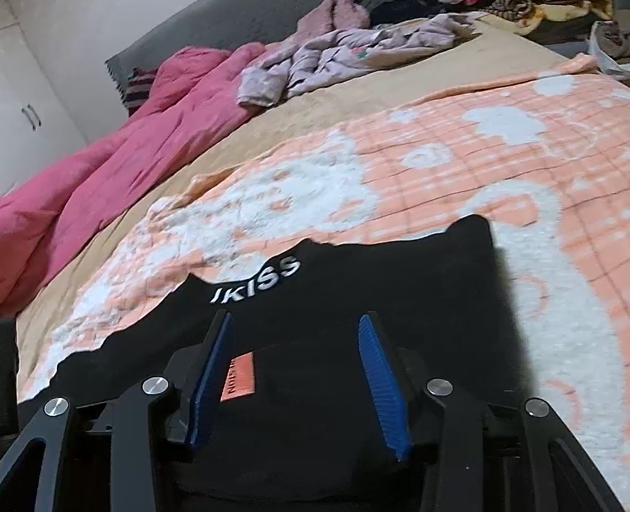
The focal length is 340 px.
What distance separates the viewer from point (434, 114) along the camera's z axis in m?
0.48

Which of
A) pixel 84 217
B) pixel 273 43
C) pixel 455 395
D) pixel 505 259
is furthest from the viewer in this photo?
pixel 273 43

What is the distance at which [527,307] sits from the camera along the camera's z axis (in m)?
0.20

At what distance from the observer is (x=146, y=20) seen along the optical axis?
1727mm

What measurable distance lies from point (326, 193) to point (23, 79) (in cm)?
297.1

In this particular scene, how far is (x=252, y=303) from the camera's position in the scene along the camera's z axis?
301 millimetres

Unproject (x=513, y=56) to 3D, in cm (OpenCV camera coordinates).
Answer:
(43.6, -41.7, 55.4)

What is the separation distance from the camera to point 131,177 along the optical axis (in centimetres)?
83.3

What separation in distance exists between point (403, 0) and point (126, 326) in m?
1.85

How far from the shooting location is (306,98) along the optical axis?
2.750 feet

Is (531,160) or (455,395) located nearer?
(455,395)

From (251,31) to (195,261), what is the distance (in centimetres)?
179.6

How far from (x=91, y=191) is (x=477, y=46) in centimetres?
111.8

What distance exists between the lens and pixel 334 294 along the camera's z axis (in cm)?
26.8

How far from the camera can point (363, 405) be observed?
19.2 centimetres

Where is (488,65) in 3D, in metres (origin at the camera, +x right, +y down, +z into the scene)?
(0.363, -0.382, 0.559)

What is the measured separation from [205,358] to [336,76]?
89.3 centimetres

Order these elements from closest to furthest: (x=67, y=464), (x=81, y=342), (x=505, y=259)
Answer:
(x=67, y=464) < (x=505, y=259) < (x=81, y=342)

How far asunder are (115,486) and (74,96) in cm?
313.6

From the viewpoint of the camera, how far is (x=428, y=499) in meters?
0.05

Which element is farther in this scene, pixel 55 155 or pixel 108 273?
pixel 55 155

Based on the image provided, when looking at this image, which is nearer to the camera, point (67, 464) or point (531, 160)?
point (67, 464)

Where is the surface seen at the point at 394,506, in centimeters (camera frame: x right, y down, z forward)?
(4.3, 13.2, 14.1)
